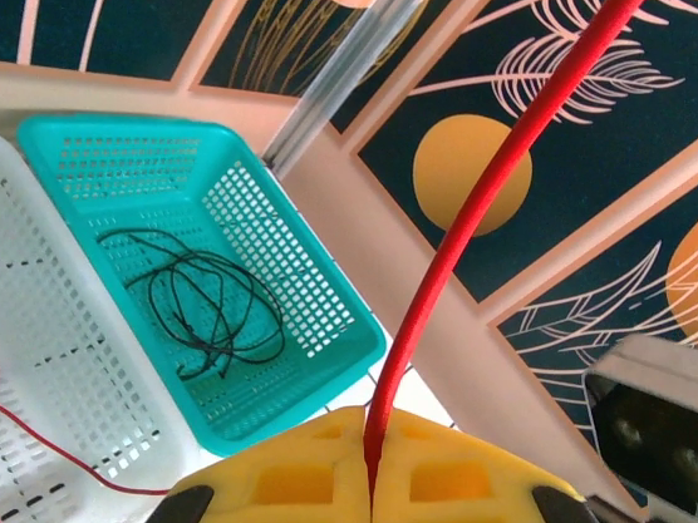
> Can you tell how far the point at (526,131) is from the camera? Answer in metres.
0.068 meters from the camera.
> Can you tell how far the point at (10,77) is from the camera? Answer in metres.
0.463 meters from the camera.
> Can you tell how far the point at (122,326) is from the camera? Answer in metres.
0.371 meters from the camera.
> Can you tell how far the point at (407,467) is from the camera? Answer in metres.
0.070 meters from the camera.
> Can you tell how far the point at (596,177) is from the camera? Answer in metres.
0.628 meters from the camera.
